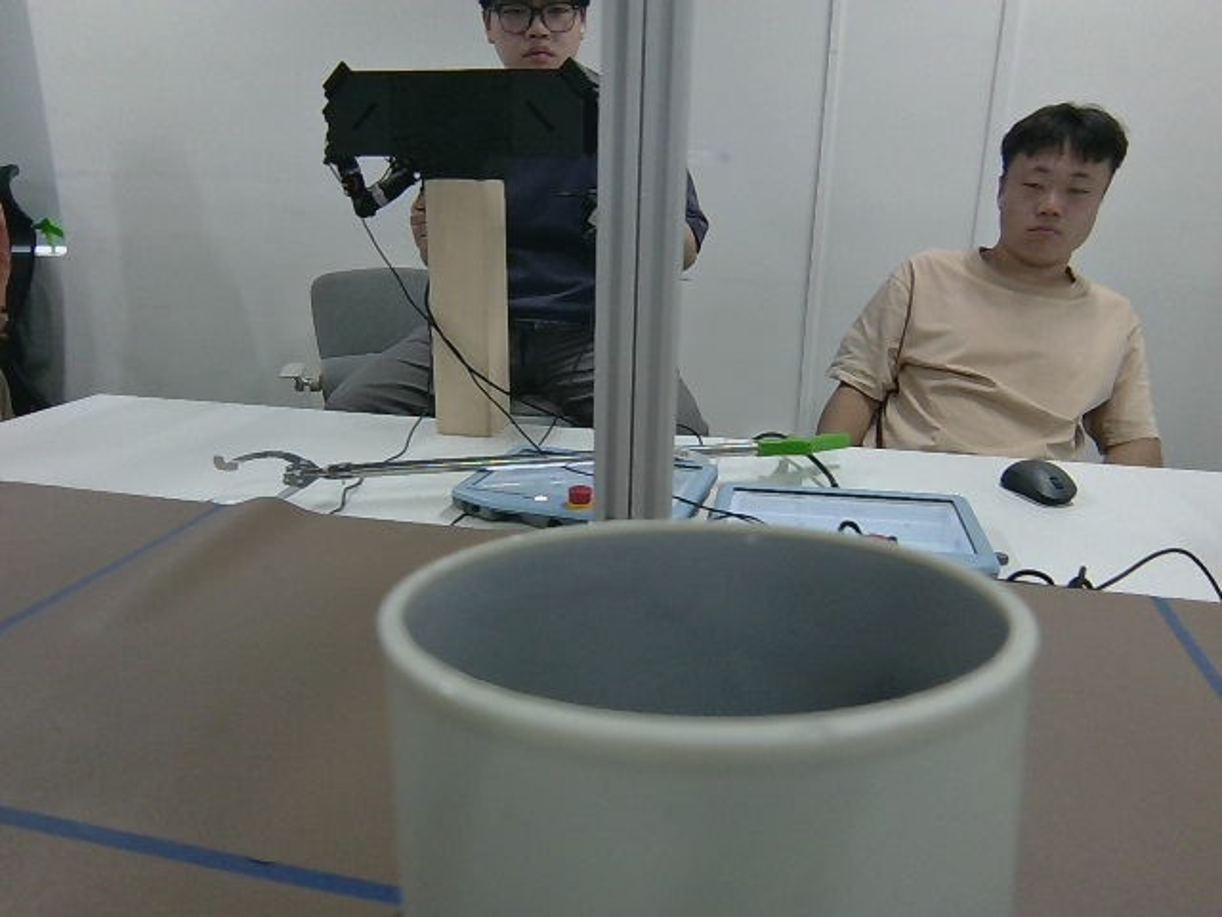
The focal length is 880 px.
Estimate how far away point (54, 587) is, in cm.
66.5
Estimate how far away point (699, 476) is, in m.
1.138
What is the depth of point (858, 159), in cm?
238.7
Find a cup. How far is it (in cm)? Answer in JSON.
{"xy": [659, 721], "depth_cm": 8.4}
